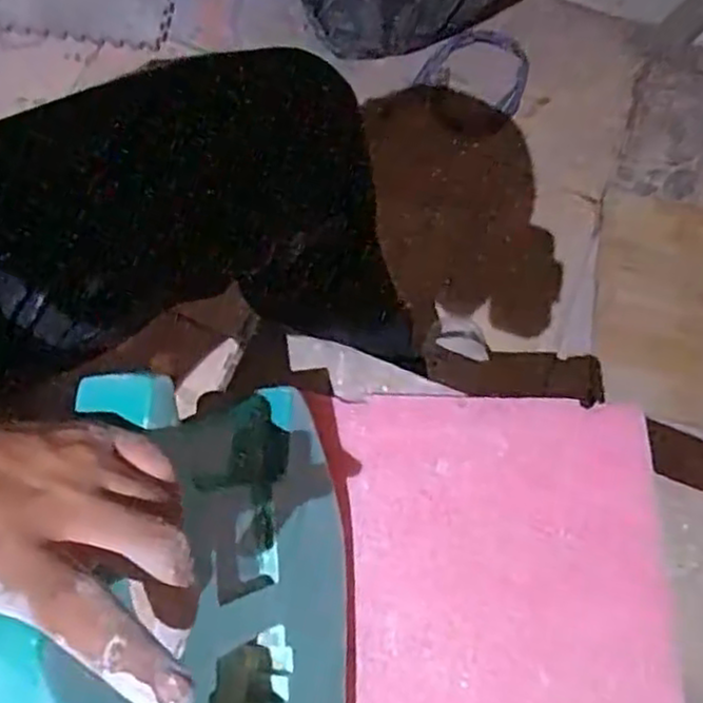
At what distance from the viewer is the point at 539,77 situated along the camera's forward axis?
3.695ft

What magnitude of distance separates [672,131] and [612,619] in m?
0.81

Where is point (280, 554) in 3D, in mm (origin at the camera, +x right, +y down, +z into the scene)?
(-42, 111, 435)

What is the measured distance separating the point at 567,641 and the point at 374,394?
8.22 inches

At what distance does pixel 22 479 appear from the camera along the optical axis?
0.924 feet

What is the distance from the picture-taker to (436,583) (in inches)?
21.68

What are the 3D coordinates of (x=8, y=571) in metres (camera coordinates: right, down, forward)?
(-0.118, 0.074, 0.256)

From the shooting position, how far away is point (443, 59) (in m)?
1.07

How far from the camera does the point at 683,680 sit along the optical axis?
0.56 metres

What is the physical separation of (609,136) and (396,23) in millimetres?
358

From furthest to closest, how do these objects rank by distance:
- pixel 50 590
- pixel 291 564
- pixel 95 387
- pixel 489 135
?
pixel 489 135 → pixel 291 564 → pixel 95 387 → pixel 50 590

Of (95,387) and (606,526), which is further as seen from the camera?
(606,526)

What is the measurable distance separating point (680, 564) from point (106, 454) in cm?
44.4

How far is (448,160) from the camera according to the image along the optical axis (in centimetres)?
107.4

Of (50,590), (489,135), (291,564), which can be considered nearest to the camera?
(50,590)

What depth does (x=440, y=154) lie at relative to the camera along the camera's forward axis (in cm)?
107.9

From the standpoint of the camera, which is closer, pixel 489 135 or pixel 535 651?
pixel 535 651

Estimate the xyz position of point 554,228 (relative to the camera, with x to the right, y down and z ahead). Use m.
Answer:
(0.282, -0.181, 1.064)

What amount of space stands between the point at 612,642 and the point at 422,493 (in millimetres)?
156

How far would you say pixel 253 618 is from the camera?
400 mm

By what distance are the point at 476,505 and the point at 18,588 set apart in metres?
0.37

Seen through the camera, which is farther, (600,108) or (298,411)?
(600,108)

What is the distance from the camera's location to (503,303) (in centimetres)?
106.1
